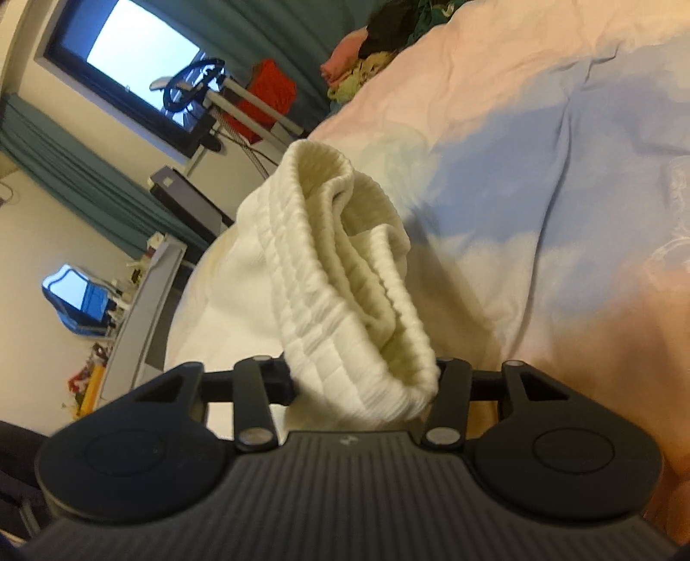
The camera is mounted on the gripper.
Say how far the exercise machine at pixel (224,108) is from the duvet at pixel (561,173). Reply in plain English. Best guess: 1085 mm.
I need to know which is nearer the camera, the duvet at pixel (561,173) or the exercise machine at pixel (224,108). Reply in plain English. The duvet.
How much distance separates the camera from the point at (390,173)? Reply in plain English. It's 323 mm away.
